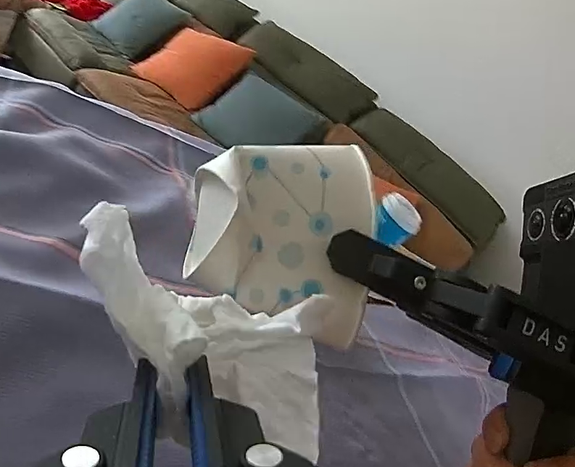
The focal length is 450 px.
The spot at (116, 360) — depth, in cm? 17.4 cm
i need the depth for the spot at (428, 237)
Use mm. 1484 mm
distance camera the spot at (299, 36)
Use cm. 200.4 cm
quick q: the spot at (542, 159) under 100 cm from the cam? no
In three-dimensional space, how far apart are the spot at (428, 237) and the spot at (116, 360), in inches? 56.1 in
